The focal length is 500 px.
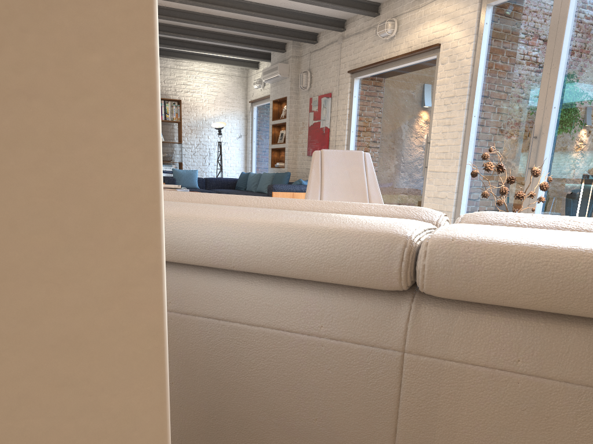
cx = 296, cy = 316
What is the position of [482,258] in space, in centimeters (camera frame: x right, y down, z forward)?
(25, -8, 68)

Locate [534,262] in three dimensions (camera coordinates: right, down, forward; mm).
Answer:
(308, -70, 653)

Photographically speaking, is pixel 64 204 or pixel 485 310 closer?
pixel 64 204

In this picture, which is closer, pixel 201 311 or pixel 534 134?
pixel 201 311

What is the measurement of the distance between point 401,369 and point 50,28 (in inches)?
23.7

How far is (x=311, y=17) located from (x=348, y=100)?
1.26 m

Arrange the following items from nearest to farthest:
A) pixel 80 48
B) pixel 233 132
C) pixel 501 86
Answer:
1. pixel 80 48
2. pixel 501 86
3. pixel 233 132

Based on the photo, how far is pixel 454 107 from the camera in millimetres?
5671

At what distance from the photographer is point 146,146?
40cm

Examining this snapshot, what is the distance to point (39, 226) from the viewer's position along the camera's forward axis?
15.2 inches

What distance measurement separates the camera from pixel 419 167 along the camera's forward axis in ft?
21.1

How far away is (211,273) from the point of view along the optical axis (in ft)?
2.97

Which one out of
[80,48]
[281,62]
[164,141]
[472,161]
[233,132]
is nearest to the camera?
[80,48]

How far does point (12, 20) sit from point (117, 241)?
0.17 m

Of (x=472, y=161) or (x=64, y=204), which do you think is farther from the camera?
(x=472, y=161)

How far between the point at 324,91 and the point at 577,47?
4.53 m

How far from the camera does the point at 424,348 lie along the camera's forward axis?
0.75 metres

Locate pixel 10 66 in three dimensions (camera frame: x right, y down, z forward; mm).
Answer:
(-201, -175, 354)

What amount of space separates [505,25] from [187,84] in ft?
24.8

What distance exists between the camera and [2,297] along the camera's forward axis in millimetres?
389

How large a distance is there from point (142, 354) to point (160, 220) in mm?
119

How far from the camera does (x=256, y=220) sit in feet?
2.72

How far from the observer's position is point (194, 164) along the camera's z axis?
37.2 ft
